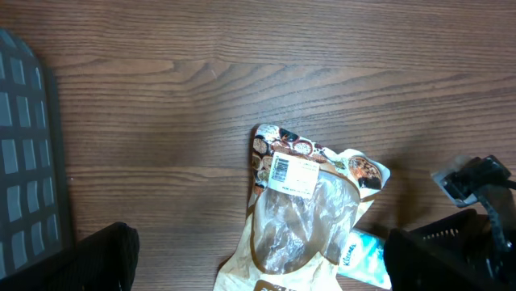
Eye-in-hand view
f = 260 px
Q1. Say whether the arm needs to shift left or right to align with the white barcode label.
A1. right

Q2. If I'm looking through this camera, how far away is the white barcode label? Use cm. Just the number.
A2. 27.1

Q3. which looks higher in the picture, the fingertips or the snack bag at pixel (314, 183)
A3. the snack bag at pixel (314, 183)

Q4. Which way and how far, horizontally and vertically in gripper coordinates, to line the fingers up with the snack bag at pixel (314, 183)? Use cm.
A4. 5.7 to the right, then 8.0 down

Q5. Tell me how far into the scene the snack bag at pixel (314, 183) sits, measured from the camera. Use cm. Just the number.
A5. 27.0

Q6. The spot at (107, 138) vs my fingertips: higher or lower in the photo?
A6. higher

